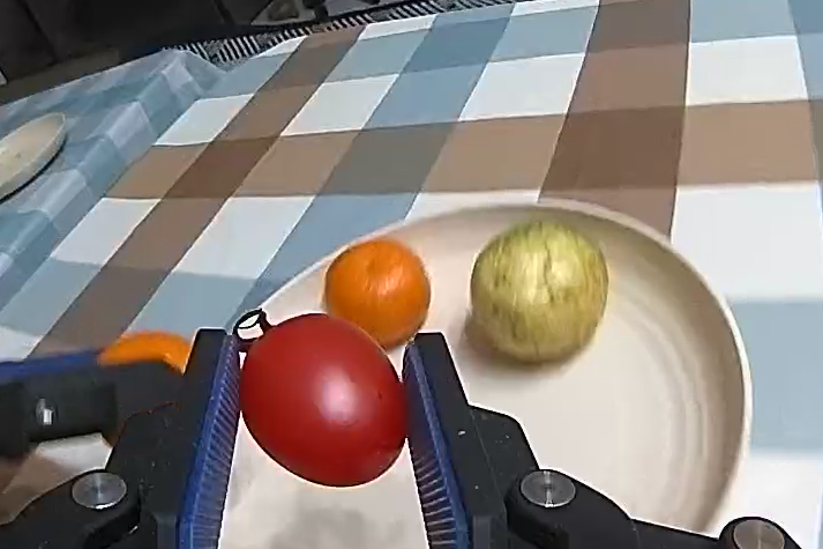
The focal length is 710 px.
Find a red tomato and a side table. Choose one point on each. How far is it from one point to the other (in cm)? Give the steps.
Red tomato: at (327, 399), depth ≈ 11.2 cm
Side table: at (103, 141), depth ≈ 89.4 cm
Offset in the image plane ≈ 29.4 cm
Depth offset = 89.4 - 11.2 = 78.2 cm
Distance = √(offset in the image plane² + depth offset²) = √(29.4² + 78.2²) = 83.5 cm
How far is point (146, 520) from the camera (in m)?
0.076
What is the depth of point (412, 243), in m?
0.297
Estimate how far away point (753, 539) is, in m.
0.061
